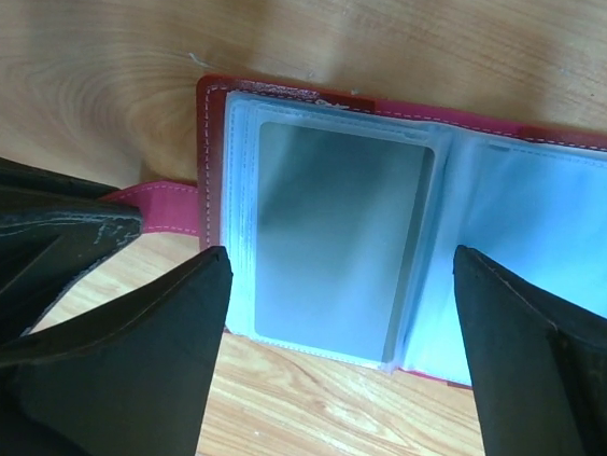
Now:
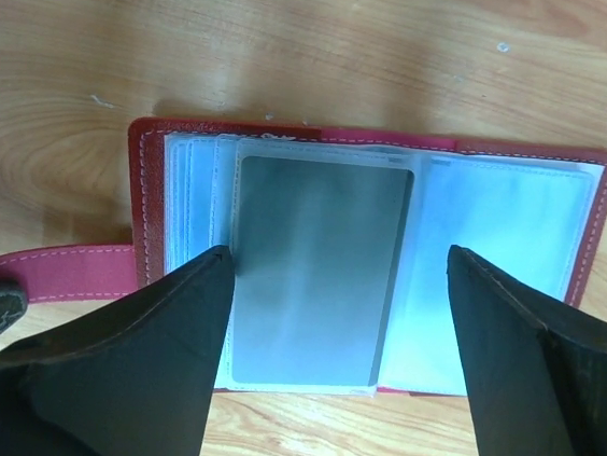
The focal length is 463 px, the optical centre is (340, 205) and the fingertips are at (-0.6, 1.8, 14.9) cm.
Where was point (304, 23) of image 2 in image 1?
out of view
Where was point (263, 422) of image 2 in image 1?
[311, 384]
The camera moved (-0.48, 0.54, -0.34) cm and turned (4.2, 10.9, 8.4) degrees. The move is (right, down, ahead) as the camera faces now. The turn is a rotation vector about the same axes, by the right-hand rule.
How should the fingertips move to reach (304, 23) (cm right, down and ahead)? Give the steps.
In image 1: out of view, so can't triangulate
Estimated depth: about 13.8 cm
Right of the camera = (x - centre x) * depth / focal length = (304 - 340) * 13.8 / 463 = -1.1 cm
Down from the camera = (y - centre y) * depth / focal length = (23 - 205) * 13.8 / 463 = -5.4 cm
Offset = (right, down, depth) - fingertips = (-1.1, -5.4, 13.8) - (-0.6, 1.8, 14.9) = (-0.5, -7.2, -1.1) cm
Between the fingers? no
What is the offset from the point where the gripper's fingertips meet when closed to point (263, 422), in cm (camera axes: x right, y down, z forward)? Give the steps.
In image 1: (311, 384)
Lens distortion: small
Corrected for the turn = (311, 384) rotated by (-4.2, -10.9, -8.4) degrees = (249, 439)
Disparity in y = 439 - 422 = 17 px
Pixels from centre = 439 - 205 = 234 px
Depth = (focal length * move down - pixels from centre * move ahead) / disparity = (463 * 0.54 - 234 * (-0.34)) / 17 = (250.02 - (-79.56)) / 17 = 329.58 / 17 = 19.4 cm
Right of the camera = (x - centre x) * depth / focal length = (263 - 340) * 19.4 / 463 = -3.2 cm
Down from the camera = (y - centre y) * depth / focal length = (422 - 205) * 19.4 / 463 = 9.1 cm
Offset = (right, down, depth) - fingertips = (-3.2, 9.1, 19.4) - (-0.6, 1.8, 14.9) = (-2.6, 7.3, 4.5) cm
Between the fingers? no
